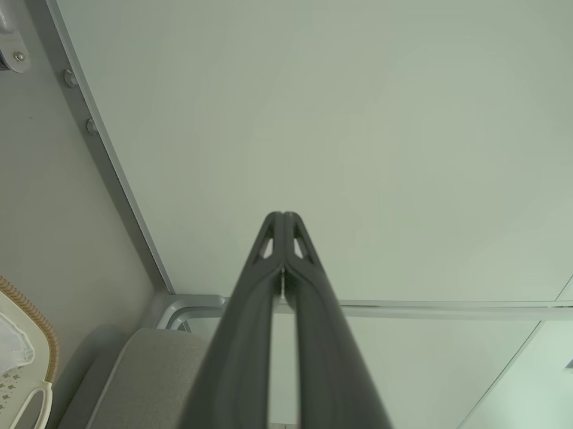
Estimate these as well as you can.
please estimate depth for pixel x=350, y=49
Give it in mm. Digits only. 478
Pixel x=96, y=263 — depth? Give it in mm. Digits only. 670
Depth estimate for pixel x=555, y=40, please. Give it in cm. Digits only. 43.3
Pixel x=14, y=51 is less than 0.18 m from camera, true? No
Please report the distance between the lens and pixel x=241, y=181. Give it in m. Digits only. 0.647
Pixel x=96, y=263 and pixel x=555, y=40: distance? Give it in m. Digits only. 0.978
